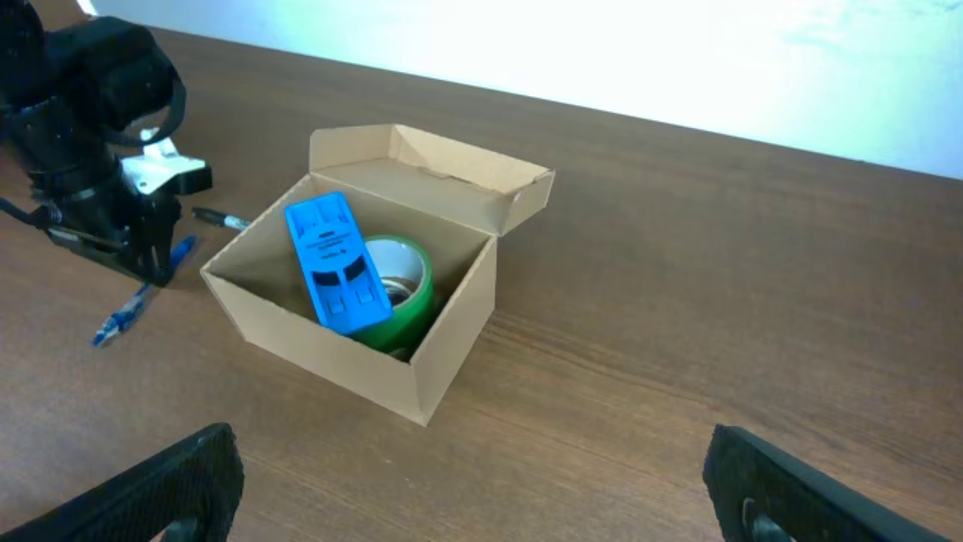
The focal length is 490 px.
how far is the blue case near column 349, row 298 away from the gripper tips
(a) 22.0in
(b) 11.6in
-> b
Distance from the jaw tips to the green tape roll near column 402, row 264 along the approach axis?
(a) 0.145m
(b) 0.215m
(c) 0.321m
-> c
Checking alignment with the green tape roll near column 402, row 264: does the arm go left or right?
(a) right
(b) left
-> b
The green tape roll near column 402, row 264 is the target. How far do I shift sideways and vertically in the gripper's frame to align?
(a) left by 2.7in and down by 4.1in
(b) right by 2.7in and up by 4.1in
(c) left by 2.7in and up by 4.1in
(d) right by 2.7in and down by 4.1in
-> a
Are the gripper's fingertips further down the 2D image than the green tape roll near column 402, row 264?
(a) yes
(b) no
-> a
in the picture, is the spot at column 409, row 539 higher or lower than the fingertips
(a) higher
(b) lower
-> b
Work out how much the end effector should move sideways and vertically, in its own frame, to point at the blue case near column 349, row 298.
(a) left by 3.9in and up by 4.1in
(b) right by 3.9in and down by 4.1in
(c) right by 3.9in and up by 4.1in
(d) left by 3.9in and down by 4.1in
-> d
